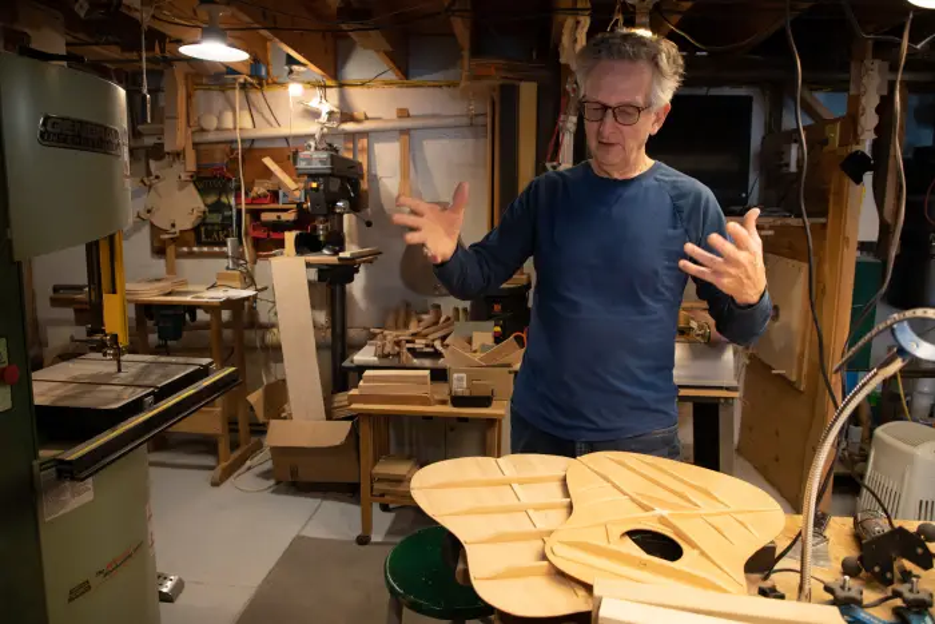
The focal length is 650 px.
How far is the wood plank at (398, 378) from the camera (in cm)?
273.0
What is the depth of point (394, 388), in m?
2.688
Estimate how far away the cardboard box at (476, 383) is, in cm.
267.2
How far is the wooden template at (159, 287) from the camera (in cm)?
335.4
